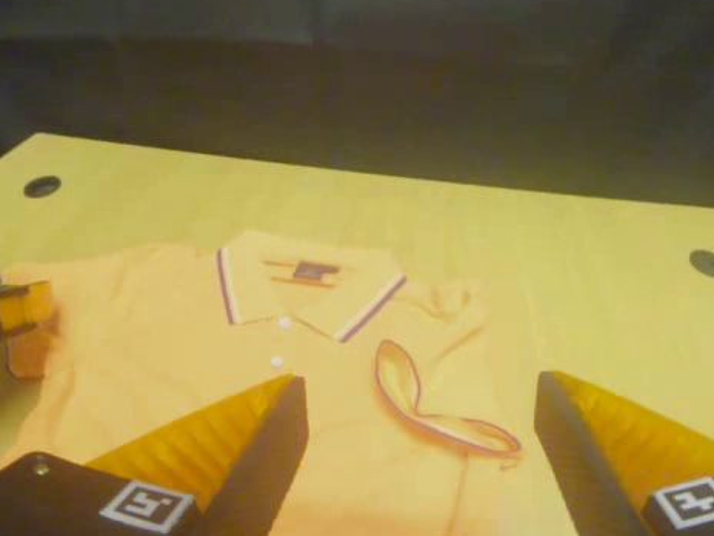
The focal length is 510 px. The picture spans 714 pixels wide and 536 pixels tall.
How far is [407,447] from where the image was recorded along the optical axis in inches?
13.06

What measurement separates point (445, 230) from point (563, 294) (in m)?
0.15

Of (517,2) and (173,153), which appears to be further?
(173,153)

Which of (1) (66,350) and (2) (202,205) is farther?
(2) (202,205)

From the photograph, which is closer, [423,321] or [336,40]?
[423,321]

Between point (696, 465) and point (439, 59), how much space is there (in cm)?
52.6

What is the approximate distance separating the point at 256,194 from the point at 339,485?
39.2 centimetres

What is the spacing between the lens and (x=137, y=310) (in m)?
0.40

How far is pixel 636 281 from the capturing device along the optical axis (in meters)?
0.47

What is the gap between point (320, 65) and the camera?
52.8 centimetres

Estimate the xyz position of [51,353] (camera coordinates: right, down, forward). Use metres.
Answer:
(-0.263, 0.097, 0.360)

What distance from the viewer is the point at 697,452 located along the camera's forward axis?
8.8 centimetres

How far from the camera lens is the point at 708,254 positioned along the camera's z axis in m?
0.49

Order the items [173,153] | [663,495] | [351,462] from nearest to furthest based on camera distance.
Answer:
[663,495], [351,462], [173,153]

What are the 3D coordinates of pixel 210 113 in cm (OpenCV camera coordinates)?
(-19.9, -22.1, 59.7)

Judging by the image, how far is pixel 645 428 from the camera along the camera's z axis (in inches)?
4.16

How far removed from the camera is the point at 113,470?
0.10 m

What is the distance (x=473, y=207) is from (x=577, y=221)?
0.13 metres

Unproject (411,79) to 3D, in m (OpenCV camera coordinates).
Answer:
(0.060, -0.244, 0.524)

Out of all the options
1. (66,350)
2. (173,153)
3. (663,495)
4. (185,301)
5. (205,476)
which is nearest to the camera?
(663,495)

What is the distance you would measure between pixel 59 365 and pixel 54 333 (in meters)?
0.04

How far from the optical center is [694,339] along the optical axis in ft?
1.29

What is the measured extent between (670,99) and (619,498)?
58.6 cm
